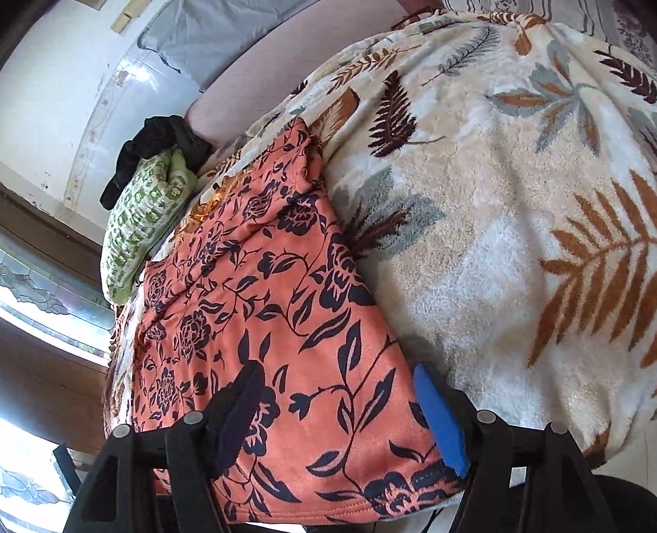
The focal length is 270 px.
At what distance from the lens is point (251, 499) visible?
154 millimetres

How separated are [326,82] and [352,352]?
21.21 inches

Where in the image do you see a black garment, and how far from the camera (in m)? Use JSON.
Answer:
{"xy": [156, 144], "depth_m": 0.629}

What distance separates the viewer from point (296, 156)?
306mm

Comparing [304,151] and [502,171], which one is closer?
[502,171]

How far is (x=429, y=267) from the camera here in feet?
0.534

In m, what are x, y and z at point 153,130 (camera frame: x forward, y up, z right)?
(0.601, 0.419, -0.520)

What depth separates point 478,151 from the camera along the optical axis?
17.6cm

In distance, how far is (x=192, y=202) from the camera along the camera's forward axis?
64.9 cm

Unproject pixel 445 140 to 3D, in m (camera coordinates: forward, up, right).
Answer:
(0.208, 0.116, 0.103)

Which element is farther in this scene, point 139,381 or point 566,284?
point 139,381

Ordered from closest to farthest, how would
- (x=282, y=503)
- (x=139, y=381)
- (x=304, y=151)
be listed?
(x=282, y=503), (x=304, y=151), (x=139, y=381)

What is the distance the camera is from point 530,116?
0.157 meters

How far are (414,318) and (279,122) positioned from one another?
524mm

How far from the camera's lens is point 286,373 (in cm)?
18.3

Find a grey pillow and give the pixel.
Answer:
(244, 22)

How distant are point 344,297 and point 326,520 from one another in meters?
0.158

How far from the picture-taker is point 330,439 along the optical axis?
0.446 ft

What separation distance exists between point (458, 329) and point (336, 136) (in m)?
0.278
